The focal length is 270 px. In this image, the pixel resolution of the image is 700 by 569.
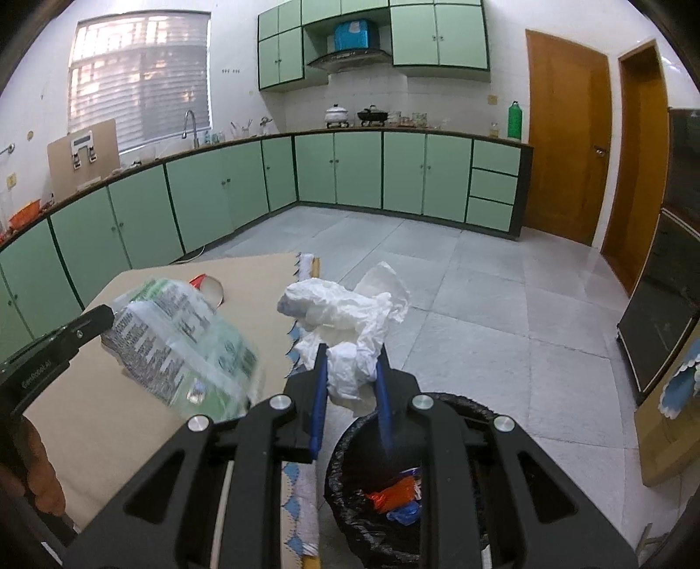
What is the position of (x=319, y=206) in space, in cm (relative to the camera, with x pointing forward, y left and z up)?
(257.8, 32.8, 79.3)

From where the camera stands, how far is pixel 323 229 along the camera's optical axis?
6.716ft

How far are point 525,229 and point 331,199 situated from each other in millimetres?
1861

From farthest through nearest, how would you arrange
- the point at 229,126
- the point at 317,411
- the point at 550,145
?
the point at 229,126
the point at 550,145
the point at 317,411

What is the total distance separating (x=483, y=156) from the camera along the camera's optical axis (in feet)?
5.36

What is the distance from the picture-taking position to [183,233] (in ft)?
5.23

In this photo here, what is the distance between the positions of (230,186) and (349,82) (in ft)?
5.44

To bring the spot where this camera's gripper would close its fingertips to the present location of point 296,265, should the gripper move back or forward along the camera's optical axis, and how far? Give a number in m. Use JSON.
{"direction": "forward", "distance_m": 0.362}

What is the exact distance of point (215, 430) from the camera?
64 millimetres

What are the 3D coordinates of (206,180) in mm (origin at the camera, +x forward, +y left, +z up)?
(1638, 1060, 765)

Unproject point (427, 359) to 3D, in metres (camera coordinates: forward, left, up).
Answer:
(0.932, -0.278, -0.270)

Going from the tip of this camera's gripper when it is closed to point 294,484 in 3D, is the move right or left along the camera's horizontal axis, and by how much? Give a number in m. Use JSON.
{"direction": "left", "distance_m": 0.050}

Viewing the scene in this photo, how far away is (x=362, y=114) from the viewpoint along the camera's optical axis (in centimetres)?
204.4

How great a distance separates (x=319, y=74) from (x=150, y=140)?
1.76 meters

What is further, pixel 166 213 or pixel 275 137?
pixel 275 137

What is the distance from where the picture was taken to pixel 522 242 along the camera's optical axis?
179.8cm

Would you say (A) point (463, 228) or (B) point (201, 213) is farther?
(A) point (463, 228)

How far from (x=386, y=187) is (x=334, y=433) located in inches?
76.90

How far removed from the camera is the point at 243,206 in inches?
79.67

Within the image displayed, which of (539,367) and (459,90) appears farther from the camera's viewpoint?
(459,90)

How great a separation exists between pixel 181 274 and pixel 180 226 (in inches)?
55.40

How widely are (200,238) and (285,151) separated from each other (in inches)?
46.16

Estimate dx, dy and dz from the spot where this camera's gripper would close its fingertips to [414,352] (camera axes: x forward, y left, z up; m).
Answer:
(0.835, -0.235, -0.215)

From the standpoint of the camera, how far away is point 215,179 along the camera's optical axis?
5.573 ft

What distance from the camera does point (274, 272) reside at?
473 millimetres

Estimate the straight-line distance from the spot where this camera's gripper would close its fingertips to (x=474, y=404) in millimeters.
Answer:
435

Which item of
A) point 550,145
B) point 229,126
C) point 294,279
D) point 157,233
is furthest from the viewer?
point 229,126
